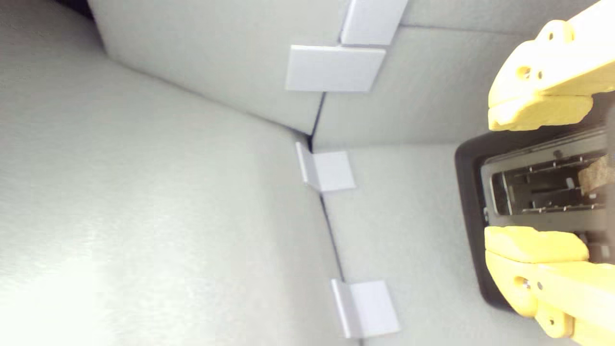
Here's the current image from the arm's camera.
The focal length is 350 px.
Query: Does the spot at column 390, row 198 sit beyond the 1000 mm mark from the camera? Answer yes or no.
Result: No
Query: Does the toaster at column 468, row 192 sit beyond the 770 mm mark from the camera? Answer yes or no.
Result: No
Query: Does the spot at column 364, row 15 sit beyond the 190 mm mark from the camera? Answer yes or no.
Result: Yes
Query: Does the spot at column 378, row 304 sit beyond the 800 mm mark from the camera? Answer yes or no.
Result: No
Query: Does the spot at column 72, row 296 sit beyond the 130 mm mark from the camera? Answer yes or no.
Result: Yes
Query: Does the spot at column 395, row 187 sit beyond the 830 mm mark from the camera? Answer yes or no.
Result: No
